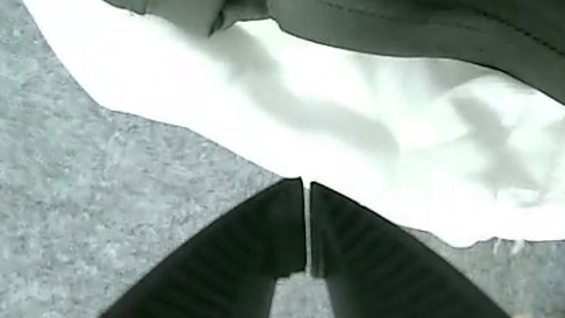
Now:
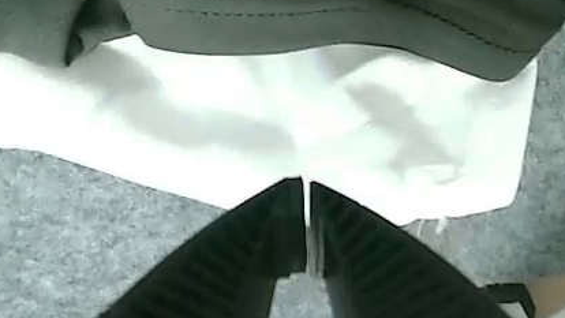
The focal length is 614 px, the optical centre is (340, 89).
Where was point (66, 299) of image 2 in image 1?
[126, 269]
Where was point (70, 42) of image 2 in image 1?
[217, 16]
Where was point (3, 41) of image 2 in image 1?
[160, 5]
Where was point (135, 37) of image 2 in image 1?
[270, 21]
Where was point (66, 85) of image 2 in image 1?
[205, 55]
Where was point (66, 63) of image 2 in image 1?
[208, 35]
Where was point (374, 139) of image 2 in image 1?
[471, 152]
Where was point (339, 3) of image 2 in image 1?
[457, 20]
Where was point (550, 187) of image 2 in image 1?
out of view
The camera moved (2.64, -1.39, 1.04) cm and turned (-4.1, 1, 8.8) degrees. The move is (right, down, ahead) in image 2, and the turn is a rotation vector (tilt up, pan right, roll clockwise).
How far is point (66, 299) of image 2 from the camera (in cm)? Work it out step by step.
Match in image 1: (126, 269)
Lens distortion: small
Without the rotation = (126, 269) rotated by (4.1, -1, -8.8) degrees = (145, 254)
Parallax in x = 145 - 66 = 79 px
Pixels from centre = 145 - 340 = -195 px
Depth = (focal length × move right - pixels from centre × move ahead) / parallax = (614 × 2.64 - (-195) × 1.04) / 79 = (1620.96 - (-202.8)) / 79 = 1823.76 / 79 = 23.1 cm
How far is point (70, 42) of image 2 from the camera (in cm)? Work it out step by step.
Match in image 1: (217, 16)
Lens distortion: small
Without the rotation = (217, 16) rotated by (4.1, -1, -8.8) degrees = (191, -8)
Parallax in x = 191 - 70 = 121 px
Pixels from centre = 191 - 340 = -149 px
Depth = (focal length × move right - pixels from centre × move ahead) / parallax = (614 × 2.64 - (-149) × 1.04) / 121 = (1620.96 - (-154.96)) / 121 = 1775.92 / 121 = 14.7 cm
